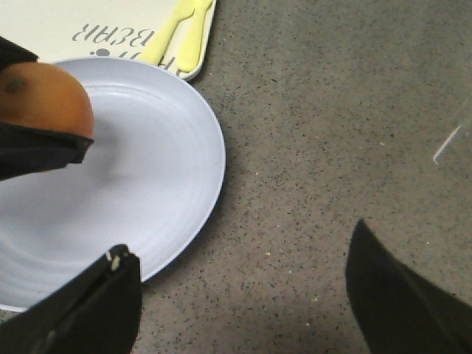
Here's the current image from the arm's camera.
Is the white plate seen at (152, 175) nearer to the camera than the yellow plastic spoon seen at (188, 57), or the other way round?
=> white plate
